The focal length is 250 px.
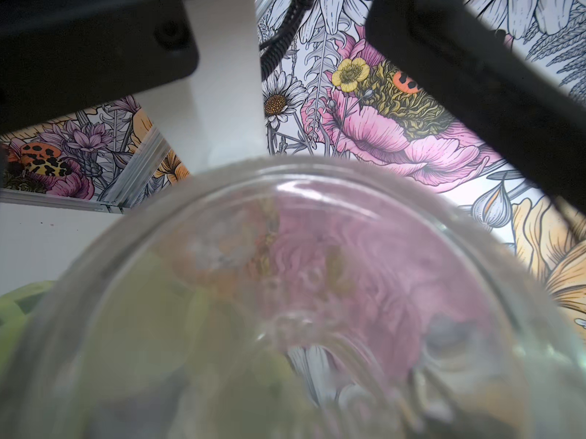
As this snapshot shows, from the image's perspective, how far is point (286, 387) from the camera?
9.3 centimetres

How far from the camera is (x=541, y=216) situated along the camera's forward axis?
0.34 meters

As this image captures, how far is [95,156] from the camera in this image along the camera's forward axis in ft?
1.67

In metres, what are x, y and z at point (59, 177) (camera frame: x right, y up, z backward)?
(-0.460, 0.076, -0.491)

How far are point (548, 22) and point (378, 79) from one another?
236 mm

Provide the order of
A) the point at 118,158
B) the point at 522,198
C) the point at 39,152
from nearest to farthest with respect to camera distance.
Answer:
the point at 522,198 < the point at 39,152 < the point at 118,158

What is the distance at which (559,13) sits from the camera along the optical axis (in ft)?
1.19

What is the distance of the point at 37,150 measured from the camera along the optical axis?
0.44m

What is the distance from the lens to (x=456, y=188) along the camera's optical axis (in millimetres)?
386

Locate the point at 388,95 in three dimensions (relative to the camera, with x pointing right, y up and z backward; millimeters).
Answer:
(167, 200, -435)

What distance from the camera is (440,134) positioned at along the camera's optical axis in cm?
40.1

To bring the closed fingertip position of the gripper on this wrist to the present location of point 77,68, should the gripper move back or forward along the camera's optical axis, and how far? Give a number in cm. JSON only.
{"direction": "back", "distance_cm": 3.8}

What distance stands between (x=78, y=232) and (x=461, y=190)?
67.2 cm

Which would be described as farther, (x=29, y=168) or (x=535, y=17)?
(x=29, y=168)

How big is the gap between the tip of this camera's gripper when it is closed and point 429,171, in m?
0.40

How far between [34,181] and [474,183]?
0.77m

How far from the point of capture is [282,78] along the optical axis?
51.3 centimetres

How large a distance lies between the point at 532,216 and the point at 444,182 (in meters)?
0.12

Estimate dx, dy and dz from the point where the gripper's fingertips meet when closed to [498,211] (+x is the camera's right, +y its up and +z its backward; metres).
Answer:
(0.305, 0.065, -0.271)

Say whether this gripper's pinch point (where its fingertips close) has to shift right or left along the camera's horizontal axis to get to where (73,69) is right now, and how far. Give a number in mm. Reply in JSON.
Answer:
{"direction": "left", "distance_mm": 49}

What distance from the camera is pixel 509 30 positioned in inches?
15.03

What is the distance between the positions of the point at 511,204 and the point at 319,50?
412mm

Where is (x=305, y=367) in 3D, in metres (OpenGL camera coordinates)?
(0.005, -0.059, -0.102)

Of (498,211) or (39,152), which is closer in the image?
(498,211)

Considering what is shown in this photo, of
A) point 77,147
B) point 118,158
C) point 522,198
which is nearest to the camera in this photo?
point 522,198

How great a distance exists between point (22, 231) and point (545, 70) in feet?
2.70
